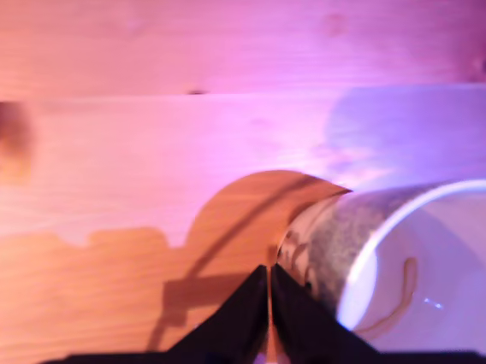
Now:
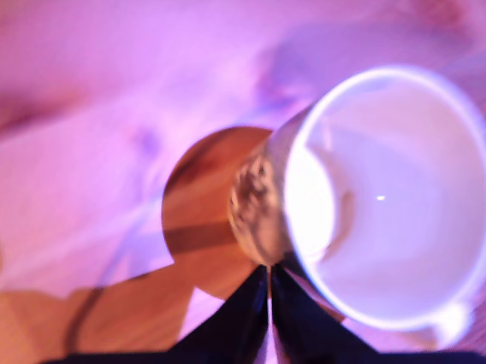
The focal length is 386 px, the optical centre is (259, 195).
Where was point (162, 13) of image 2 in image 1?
out of view
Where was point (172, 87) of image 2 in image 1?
out of view
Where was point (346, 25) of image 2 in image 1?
out of view
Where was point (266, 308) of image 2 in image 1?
on the gripper
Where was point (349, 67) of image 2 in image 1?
out of view
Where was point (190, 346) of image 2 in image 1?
on the gripper
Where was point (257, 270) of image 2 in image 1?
on the gripper
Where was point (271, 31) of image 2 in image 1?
out of view
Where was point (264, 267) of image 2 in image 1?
on the gripper
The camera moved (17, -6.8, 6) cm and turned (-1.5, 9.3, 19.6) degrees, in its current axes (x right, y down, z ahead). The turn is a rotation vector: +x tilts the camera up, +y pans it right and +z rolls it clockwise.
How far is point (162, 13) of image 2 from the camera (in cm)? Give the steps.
Same point in image 1: out of view, so can't triangulate
Depth by eye ≈ 17.9 cm
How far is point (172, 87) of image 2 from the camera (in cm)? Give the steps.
Same point in image 1: out of view, so can't triangulate
Depth by eye ≈ 17.9 cm
